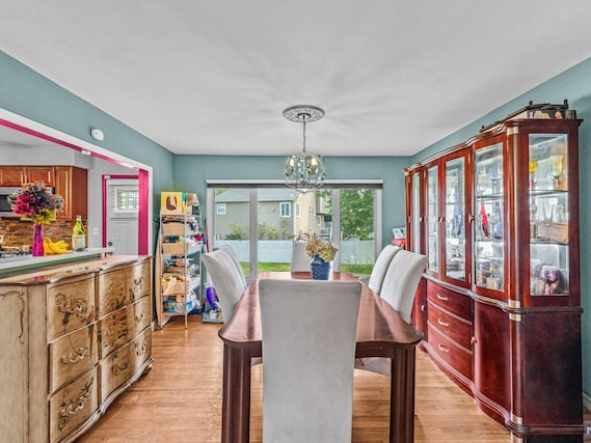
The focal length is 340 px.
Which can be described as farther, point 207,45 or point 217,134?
point 217,134

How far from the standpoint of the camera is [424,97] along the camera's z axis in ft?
9.40

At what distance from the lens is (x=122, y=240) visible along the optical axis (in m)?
5.49

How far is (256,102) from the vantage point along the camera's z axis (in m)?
2.96

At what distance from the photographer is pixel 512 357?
7.22 ft

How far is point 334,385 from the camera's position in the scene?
1584mm

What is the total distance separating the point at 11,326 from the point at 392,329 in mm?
2051

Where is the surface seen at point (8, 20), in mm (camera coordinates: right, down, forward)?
(-1502, -1056, 1795)

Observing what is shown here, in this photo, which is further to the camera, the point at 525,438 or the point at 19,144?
the point at 19,144

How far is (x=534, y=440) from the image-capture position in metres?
2.12

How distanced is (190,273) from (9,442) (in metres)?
2.99

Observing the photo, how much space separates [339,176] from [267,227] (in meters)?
1.43

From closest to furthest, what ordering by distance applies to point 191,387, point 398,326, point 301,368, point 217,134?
point 301,368 < point 398,326 < point 191,387 < point 217,134

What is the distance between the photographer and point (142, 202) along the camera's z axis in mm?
4305

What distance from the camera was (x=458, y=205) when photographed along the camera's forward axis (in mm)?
3009

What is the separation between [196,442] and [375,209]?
13.9 ft

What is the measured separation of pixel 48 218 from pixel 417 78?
9.49 ft

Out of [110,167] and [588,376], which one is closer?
[588,376]

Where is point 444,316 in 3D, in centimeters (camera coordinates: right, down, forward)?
(138, 89, 311)

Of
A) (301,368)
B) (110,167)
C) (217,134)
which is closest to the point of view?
(301,368)

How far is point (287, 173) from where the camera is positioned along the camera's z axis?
3408mm

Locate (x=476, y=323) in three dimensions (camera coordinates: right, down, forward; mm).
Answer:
(1393, 784, 2586)

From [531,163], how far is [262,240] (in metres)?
4.03
